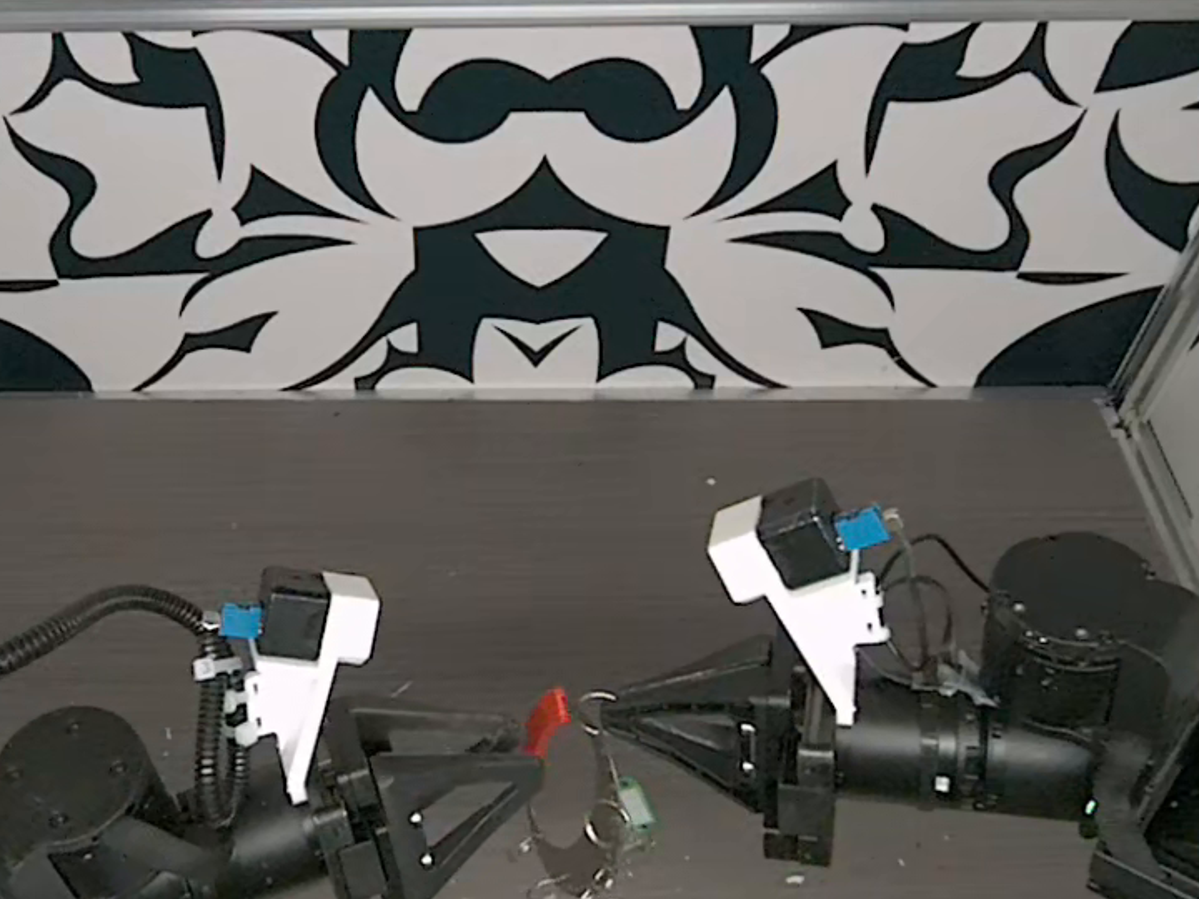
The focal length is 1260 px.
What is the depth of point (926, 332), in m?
1.23
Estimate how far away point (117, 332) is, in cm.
122.0
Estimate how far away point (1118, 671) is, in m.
0.43
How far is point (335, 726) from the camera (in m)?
0.56
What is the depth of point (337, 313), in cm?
120.7
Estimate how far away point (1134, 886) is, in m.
0.45
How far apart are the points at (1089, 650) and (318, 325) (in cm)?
89.1
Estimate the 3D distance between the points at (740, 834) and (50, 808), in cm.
61.3
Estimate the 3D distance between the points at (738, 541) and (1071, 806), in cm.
16.5
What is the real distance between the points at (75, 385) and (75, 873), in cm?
88.3
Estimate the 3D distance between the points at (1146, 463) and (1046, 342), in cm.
16.0
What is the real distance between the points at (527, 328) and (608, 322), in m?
0.08
